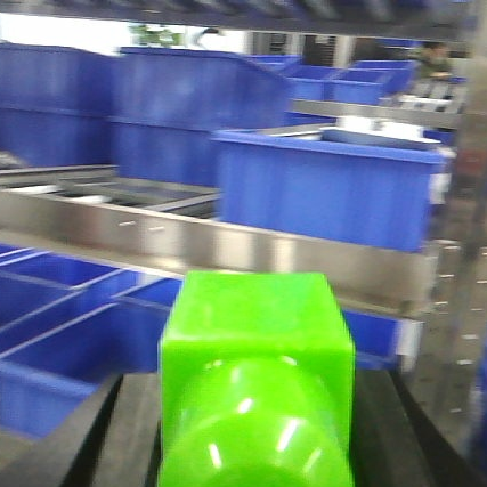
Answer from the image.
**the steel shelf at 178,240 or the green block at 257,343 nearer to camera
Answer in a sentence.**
That's the green block.

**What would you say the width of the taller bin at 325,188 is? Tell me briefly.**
Somewhere near 6.1 in.

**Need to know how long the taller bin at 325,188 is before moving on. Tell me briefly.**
Roughly 13.0 in at its longest.

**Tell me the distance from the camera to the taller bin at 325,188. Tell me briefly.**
About 35.0 in.

